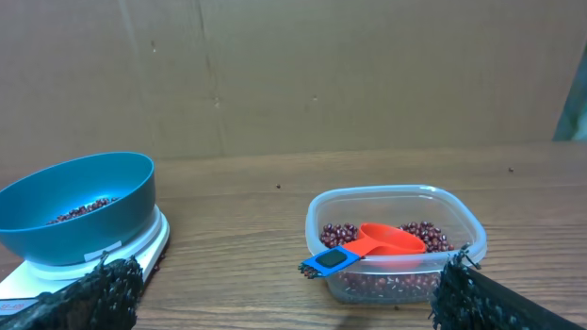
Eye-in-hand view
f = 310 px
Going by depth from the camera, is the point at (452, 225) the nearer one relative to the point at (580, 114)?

yep

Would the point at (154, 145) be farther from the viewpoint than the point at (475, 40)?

yep

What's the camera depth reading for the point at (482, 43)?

534 mm

